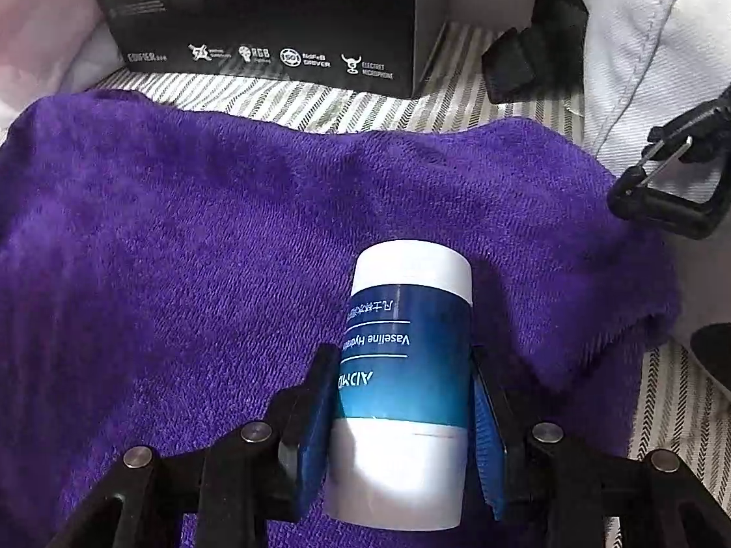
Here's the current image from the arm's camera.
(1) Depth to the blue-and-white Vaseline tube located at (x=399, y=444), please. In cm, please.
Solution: Depth: 8.3 centimetres.
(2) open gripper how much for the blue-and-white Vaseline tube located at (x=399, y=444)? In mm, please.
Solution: roughly 33 millimetres
